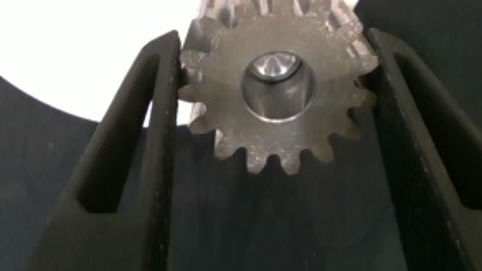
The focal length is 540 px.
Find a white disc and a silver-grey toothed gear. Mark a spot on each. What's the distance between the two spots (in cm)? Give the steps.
White disc: at (58, 23), depth ~ 16.0 cm
Silver-grey toothed gear: at (289, 96), depth ~ 11.8 cm
Offset across the image ~ 6.7 cm
Depth offset = 16.0 - 11.8 = 4.2 cm
Distance = sqrt(offset across the image**2 + depth offset**2) = sqrt(6.7**2 + 4.2**2) = 7.9 cm
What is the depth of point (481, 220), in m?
0.073
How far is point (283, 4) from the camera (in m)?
0.104
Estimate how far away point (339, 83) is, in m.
0.110
